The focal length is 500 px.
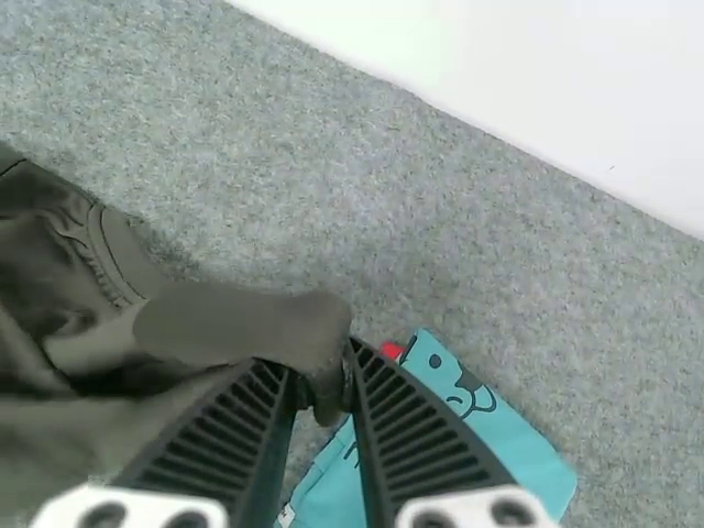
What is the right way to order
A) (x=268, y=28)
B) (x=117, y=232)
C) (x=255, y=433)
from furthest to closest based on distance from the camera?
(x=268, y=28) > (x=117, y=232) > (x=255, y=433)

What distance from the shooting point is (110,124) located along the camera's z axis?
12.94 inches

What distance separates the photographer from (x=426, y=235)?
0.384 m

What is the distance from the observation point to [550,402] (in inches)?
15.12

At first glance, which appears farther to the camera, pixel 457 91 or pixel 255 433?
pixel 457 91

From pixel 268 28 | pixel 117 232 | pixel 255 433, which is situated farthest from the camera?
pixel 268 28

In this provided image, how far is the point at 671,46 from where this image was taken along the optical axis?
31.7 cm

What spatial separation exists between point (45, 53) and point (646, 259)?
504 millimetres

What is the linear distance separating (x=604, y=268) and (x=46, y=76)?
450 mm

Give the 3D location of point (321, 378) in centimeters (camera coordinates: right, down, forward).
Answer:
(-0.6, 2.8, 11.9)

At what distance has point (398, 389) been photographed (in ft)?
0.350

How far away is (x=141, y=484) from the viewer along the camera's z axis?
7.8cm

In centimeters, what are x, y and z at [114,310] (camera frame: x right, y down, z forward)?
(-13.1, 2.8, 28.2)

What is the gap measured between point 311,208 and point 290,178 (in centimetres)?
2.6

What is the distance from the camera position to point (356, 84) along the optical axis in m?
0.399

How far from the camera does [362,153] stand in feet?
1.259

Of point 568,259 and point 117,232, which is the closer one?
point 117,232

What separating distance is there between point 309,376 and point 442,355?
0.765 feet

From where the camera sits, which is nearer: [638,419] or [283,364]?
[283,364]

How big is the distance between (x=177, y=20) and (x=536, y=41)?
254 millimetres

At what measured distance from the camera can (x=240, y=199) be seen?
0.344 m

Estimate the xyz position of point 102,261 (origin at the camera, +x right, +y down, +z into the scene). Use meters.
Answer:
(-0.141, 0.001, 0.289)

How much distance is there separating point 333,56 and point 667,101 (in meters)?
0.248
